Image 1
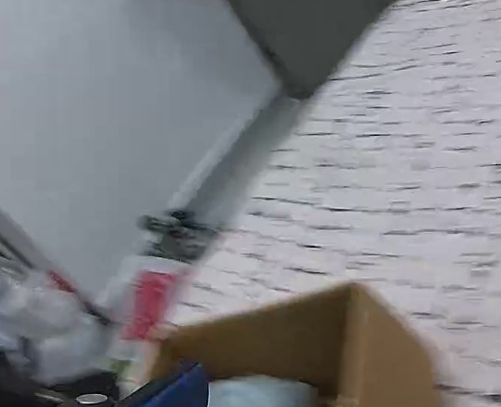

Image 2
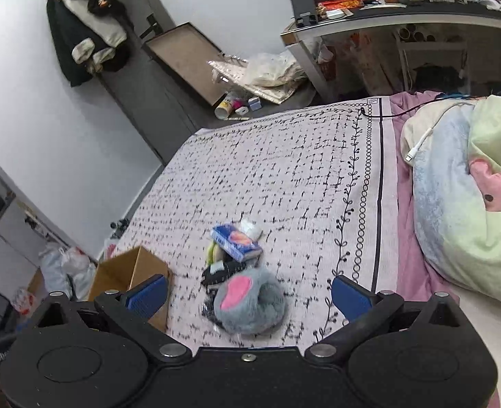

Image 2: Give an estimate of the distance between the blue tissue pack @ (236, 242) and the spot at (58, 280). ~1.586 m
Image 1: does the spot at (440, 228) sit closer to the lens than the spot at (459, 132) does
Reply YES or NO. YES
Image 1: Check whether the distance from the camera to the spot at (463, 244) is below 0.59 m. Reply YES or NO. YES
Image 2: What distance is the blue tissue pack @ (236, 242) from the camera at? ~0.379 m
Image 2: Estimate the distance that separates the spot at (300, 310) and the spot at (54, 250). ~1.705 m
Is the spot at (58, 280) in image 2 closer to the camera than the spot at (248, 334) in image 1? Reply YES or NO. NO
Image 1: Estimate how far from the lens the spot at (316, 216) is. ~0.487 m
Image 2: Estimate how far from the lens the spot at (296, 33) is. ~0.553 m
